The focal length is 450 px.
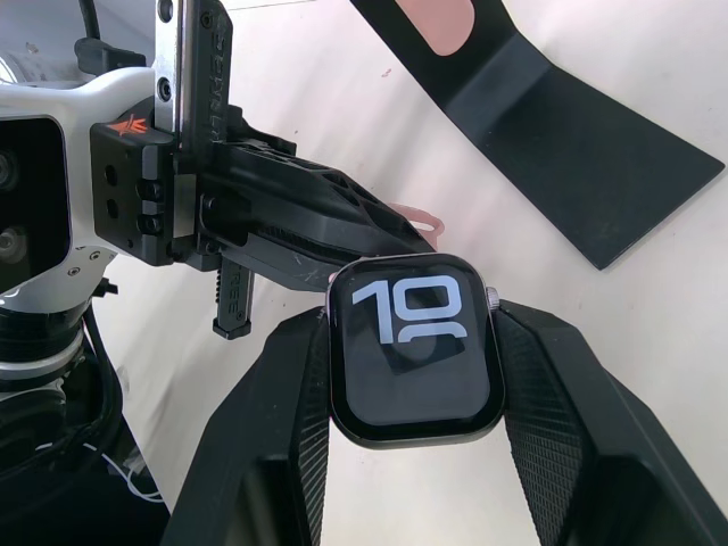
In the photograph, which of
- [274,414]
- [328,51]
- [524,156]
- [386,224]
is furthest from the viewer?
[328,51]

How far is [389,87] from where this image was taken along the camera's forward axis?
0.943 ft

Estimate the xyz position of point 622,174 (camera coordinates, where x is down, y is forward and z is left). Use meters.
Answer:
(-0.039, 0.175, -0.101)

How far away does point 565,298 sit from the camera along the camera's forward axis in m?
0.18

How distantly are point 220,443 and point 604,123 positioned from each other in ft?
0.64

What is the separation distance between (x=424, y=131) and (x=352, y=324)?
0.618 feet

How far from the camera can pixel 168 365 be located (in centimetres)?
34.1

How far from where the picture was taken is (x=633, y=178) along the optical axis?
0.564ft

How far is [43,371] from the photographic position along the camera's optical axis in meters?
0.26

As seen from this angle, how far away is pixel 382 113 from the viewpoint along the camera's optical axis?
0.930ft

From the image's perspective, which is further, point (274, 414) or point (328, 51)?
point (328, 51)

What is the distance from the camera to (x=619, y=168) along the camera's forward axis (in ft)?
0.58

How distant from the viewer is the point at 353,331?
0.307 feet

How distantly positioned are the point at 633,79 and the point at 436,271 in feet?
0.51

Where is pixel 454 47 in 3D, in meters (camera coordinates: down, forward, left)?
(-0.098, 0.195, -0.039)

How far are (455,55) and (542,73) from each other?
0.04 metres

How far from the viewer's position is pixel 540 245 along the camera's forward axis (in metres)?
0.19

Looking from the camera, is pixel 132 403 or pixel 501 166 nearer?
pixel 501 166

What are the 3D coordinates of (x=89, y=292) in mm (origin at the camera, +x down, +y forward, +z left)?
(11, 246, 152)

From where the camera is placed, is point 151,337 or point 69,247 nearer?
point 69,247

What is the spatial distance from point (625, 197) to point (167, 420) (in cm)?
31.3

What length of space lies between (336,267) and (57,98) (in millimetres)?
90

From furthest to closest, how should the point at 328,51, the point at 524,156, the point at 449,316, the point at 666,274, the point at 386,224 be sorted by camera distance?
the point at 328,51, the point at 524,156, the point at 666,274, the point at 386,224, the point at 449,316
